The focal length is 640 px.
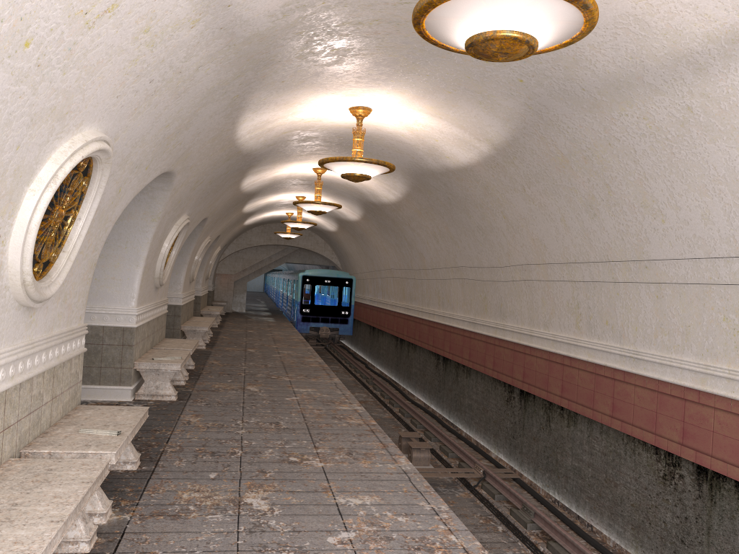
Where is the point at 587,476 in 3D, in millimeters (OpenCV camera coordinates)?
(2689, 2466, 7910)

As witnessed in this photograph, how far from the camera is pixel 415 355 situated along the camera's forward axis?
16.2 meters

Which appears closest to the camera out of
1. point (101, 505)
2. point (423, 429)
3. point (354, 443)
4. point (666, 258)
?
point (101, 505)

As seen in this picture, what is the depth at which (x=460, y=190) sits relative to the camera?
398 inches

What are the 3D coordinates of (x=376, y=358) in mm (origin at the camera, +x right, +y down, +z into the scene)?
(223, 2668, 20845)

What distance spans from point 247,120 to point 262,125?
26.2 inches

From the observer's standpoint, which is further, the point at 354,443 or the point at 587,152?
the point at 354,443

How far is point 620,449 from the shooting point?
726 cm

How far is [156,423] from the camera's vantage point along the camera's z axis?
7.30 m

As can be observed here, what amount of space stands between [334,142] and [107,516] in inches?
285

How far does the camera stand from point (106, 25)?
3255 millimetres

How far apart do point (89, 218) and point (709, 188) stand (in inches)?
194

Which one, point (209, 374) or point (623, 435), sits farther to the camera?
point (209, 374)

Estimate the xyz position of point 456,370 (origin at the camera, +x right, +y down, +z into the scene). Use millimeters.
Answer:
(1765, 1896, 12986)

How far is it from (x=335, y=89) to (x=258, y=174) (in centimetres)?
527

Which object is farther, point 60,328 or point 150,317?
point 150,317

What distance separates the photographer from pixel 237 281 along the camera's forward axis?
2928 centimetres

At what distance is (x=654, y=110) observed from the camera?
5264 millimetres

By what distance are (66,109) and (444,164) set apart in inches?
268

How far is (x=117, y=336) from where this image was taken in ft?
27.6

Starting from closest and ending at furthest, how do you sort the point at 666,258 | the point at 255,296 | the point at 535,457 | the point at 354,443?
the point at 666,258, the point at 354,443, the point at 535,457, the point at 255,296

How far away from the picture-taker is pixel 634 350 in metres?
6.90

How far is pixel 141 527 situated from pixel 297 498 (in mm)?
1256
